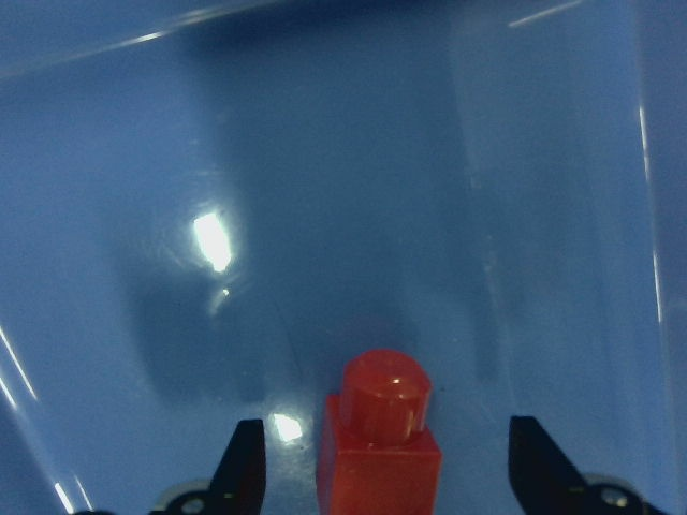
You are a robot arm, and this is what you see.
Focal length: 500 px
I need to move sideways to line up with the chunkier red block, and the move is 0.1 inches left.
